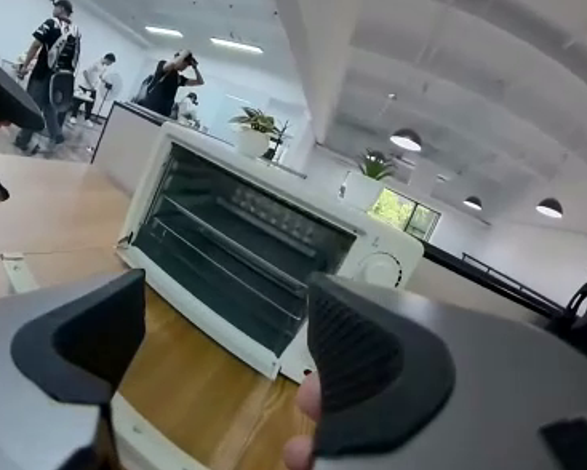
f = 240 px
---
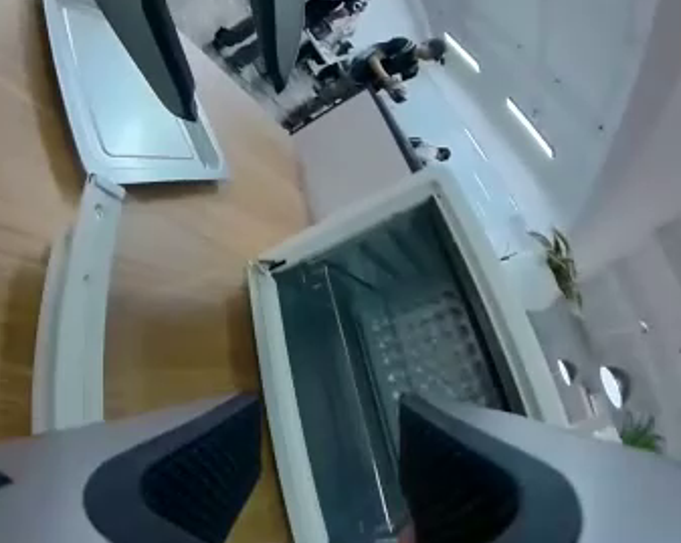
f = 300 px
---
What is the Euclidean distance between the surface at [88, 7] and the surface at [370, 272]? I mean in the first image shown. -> That's roughly 6.26 metres.
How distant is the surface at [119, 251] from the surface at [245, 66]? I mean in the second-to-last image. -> Close to 5.35 metres.
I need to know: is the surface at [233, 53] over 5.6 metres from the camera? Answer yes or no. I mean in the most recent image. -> no
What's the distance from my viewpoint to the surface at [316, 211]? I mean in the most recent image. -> The surface at [316, 211] sits about 0.66 metres away.
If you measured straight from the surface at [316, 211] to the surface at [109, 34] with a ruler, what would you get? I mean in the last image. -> approx 0.49 metres
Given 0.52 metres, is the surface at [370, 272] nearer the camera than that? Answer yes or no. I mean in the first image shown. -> yes
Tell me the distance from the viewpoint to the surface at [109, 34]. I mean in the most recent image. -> It's about 0.26 metres away.
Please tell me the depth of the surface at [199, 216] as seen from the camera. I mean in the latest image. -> I'd estimate 0.33 metres.
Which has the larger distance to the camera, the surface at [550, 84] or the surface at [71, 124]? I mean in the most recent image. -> That would be the surface at [550, 84].
